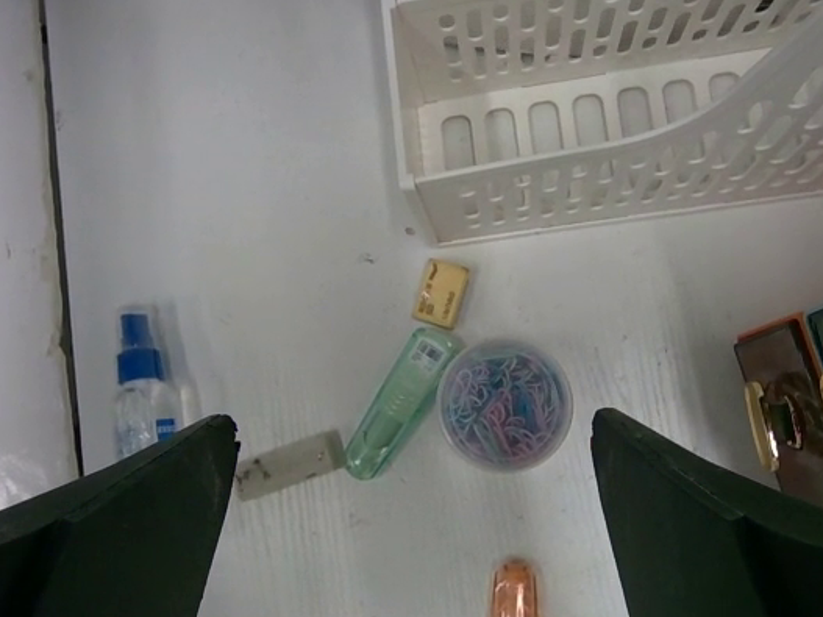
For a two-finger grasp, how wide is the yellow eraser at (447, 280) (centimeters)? 2.2
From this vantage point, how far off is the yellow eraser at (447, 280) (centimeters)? 31.8
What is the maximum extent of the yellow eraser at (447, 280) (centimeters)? 3.2
